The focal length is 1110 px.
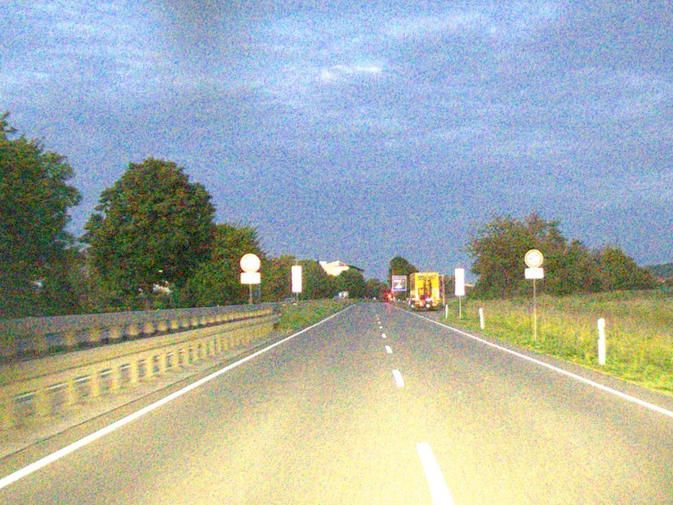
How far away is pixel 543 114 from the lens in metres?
37.5

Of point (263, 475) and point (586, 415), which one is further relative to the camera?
point (586, 415)

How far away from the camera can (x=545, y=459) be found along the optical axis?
10383mm

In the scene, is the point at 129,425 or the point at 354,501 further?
the point at 129,425

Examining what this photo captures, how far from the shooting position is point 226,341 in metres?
31.3

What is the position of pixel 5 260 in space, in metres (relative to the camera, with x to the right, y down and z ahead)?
(-17.40, 0.42, 60.57)

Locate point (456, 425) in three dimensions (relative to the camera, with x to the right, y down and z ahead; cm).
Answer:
(144, 199, 1330)

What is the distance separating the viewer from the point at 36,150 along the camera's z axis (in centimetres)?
5883

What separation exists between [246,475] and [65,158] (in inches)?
2323

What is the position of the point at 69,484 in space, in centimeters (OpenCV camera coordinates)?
(-214, 178, 914)

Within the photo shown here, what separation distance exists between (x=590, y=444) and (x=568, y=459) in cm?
122

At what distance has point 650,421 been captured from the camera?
44.8 ft

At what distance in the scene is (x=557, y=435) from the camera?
40.3 feet

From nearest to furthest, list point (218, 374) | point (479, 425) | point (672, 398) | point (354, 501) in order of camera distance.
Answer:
point (354, 501)
point (479, 425)
point (672, 398)
point (218, 374)

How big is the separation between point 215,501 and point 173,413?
6523 millimetres

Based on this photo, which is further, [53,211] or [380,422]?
[53,211]

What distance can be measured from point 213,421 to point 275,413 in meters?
1.29

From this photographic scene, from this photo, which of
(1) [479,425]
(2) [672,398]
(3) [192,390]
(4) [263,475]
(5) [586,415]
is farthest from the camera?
(3) [192,390]

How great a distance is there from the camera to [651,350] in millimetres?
27312

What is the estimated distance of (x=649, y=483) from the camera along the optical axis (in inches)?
355

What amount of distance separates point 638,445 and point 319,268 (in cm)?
6606

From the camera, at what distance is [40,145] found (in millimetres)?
59239

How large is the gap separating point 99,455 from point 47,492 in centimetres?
209
